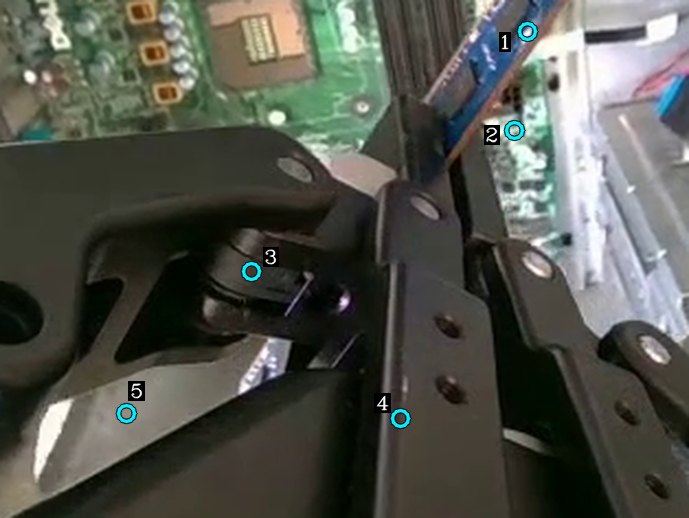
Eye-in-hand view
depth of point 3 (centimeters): 10.5
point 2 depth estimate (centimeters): 38.2
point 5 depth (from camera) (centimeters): 43.6
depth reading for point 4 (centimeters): 7.8
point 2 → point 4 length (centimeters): 32.0
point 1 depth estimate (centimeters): 14.2
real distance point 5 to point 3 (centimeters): 35.2
